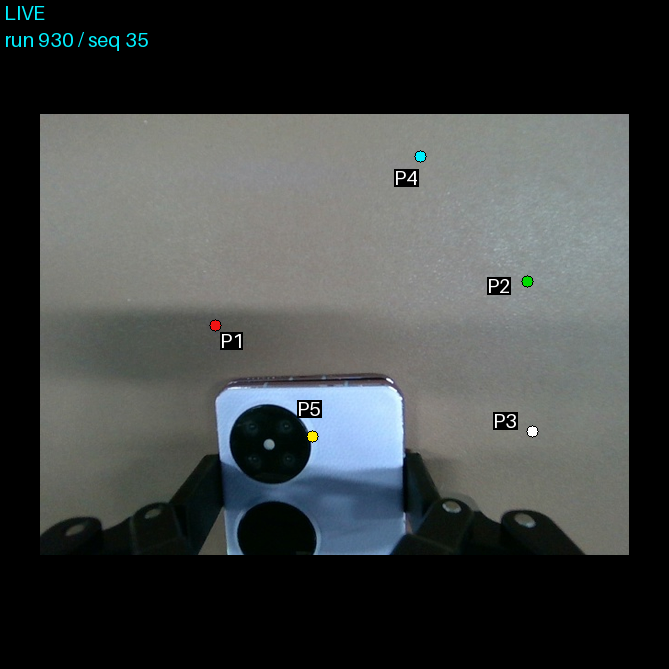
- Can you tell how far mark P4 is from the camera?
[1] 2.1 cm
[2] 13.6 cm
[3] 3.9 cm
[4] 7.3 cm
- [2]
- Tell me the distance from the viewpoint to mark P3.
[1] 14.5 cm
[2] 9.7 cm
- [1]
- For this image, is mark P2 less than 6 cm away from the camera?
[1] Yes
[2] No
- [2]
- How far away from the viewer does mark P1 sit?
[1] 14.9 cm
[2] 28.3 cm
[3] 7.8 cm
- [1]
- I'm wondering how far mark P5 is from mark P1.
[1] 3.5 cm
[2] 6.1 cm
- [2]
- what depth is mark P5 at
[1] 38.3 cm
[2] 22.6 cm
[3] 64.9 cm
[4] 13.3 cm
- [4]
